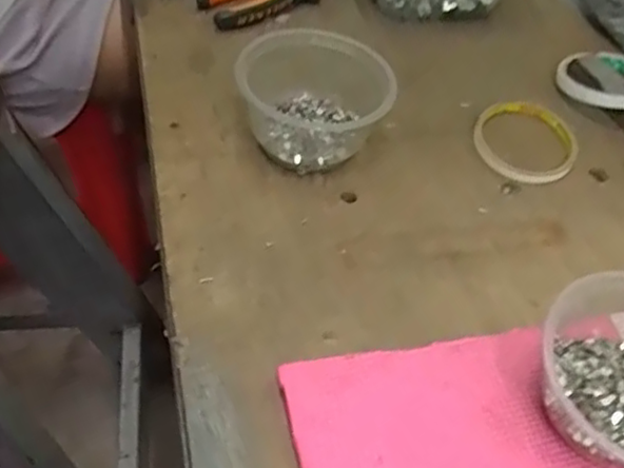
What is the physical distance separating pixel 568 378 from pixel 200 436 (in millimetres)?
211

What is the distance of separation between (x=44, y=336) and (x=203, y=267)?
2.625 feet

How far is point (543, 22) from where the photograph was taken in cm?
70.4

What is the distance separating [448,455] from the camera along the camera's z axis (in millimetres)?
404

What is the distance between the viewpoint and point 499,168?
565 millimetres

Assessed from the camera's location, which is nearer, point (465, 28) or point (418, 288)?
point (418, 288)

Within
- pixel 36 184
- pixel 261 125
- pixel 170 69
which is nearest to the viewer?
pixel 261 125

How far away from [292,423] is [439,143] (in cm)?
26.6

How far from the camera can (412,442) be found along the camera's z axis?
406 millimetres

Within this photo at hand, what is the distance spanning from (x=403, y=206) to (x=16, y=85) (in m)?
0.561

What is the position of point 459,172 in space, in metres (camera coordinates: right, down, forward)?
(0.114, -0.048, 0.556)

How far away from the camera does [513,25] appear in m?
0.697

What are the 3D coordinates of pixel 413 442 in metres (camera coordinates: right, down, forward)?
(0.057, 0.117, 0.406)

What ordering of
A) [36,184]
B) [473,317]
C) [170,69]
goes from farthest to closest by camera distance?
[36,184] → [170,69] → [473,317]

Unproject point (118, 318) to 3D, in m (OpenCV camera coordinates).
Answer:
(-0.280, 0.123, 1.031)

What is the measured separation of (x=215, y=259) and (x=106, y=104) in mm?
716

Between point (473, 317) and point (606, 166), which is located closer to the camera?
point (473, 317)

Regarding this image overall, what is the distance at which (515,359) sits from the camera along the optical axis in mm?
445

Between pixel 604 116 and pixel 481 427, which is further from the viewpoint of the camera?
pixel 604 116

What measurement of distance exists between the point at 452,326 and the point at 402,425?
0.297ft

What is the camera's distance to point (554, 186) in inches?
22.00

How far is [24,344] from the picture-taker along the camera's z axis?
3.816 feet

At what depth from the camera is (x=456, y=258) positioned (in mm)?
508
